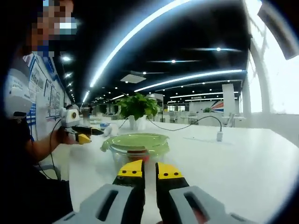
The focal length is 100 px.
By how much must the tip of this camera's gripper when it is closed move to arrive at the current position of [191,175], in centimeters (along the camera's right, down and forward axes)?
(7.7, 9.1, 6.4)

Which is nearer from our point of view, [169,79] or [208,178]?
[208,178]

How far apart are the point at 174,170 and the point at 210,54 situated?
12.642 ft

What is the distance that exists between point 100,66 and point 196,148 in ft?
14.39

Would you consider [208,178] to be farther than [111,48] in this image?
No

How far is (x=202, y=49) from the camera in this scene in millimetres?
2411

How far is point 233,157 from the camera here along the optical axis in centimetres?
23.6

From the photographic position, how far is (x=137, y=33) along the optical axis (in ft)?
6.46

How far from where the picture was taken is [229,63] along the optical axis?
8.909 feet

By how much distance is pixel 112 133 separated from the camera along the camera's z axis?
1.895 feet

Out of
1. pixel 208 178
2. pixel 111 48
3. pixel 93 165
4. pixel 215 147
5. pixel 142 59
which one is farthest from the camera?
pixel 142 59

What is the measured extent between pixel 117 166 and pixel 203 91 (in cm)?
622.6

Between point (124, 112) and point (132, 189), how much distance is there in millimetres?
759

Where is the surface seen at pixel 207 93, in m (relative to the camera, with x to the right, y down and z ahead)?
(3.163, -1.305, 5.288)

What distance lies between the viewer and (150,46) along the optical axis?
2556 millimetres

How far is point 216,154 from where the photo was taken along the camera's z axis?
28.4 centimetres

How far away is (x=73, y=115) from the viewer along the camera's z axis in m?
0.28

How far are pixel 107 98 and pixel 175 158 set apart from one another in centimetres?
629.5

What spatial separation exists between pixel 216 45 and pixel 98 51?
3860mm

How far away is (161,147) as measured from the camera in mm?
219

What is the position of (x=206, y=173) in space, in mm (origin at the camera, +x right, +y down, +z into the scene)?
(130, 146, 191)

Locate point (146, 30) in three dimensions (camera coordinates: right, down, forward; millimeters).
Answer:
(-209, -2213, 1867)

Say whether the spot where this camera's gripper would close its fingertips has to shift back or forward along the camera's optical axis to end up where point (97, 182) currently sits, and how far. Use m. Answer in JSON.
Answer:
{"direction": "forward", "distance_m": 0.023}

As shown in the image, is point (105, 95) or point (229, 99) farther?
point (105, 95)

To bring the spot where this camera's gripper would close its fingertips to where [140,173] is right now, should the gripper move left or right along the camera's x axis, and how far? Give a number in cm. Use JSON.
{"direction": "left", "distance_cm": 2.3}

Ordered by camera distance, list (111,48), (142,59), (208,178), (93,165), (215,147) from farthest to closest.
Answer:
(142,59) → (111,48) → (215,147) → (93,165) → (208,178)

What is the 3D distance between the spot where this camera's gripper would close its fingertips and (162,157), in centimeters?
21.1
